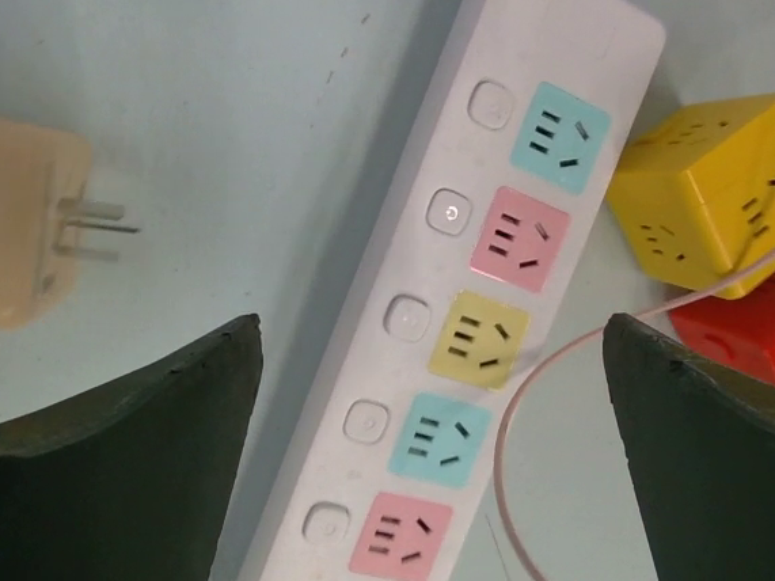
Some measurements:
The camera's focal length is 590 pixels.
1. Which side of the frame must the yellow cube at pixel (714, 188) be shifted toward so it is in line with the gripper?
left
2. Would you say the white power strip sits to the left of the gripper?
No
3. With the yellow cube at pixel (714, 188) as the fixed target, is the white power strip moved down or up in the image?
down
